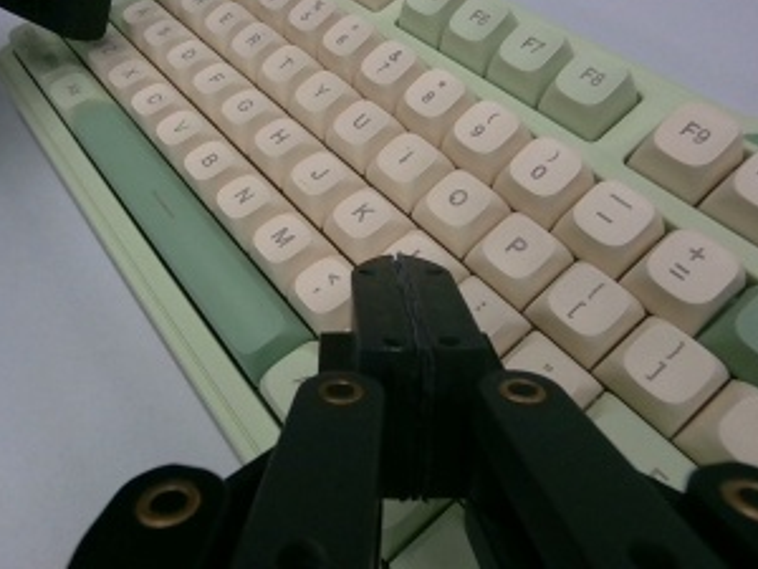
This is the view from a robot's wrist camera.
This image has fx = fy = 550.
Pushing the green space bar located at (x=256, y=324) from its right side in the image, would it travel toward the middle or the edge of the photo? the edge
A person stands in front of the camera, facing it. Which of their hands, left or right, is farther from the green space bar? left
